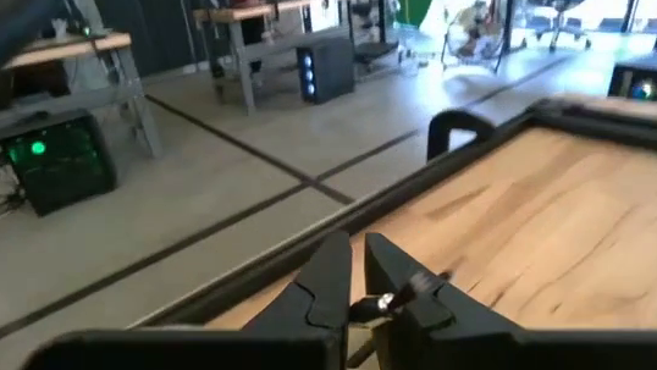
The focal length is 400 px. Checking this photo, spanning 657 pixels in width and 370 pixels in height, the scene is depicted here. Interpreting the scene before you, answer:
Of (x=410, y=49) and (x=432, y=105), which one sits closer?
(x=432, y=105)

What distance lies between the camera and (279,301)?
0.222 feet

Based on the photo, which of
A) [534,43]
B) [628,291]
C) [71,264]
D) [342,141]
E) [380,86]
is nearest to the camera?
[628,291]

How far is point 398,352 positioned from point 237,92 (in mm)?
4234

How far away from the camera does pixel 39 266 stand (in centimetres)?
182.4

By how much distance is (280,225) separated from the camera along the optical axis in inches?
75.02

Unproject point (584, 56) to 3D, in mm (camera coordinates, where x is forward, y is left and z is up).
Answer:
(3630, -2346, 1177)

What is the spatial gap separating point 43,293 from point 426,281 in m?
2.054

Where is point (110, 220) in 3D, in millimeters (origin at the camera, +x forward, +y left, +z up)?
(2124, 1187, -193)

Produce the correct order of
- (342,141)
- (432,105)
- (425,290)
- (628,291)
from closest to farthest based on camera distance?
1. (425,290)
2. (628,291)
3. (342,141)
4. (432,105)

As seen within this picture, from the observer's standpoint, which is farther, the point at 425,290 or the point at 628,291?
the point at 628,291

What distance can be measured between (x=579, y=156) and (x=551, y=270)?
0.771ft

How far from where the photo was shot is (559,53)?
3.880m

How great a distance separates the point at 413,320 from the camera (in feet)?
0.212

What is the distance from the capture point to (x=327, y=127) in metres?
2.953

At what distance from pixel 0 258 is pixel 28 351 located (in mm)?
795

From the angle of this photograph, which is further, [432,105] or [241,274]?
[432,105]

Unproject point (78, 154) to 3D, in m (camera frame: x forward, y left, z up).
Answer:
(2.261, 1.453, 0.177)

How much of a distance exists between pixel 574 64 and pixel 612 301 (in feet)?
12.869

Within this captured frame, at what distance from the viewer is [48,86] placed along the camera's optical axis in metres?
2.317

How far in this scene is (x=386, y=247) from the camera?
95mm

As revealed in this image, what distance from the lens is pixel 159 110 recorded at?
3.812 metres

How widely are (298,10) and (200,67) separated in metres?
1.423
